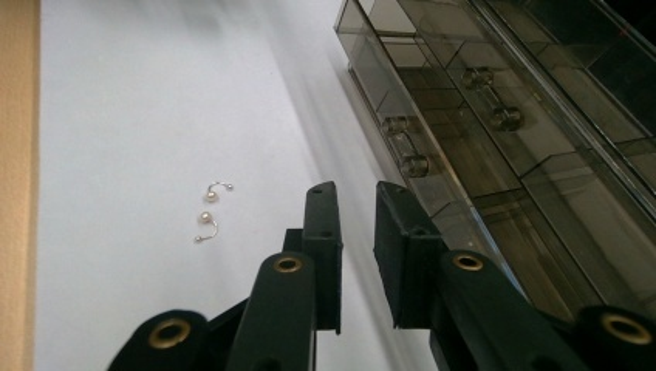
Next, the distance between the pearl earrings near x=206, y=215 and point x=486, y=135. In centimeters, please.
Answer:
roughly 14.7 centimeters
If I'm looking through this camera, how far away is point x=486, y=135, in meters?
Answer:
Estimated at 0.164 meters.
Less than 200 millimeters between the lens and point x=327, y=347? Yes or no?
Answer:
Yes.
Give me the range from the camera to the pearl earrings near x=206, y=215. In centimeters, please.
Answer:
It's roughly 17.5 centimeters from the lens.
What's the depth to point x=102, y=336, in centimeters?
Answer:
Estimated at 13.9 centimeters.
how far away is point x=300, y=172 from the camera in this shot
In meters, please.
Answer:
Roughly 0.208 meters from the viewpoint.
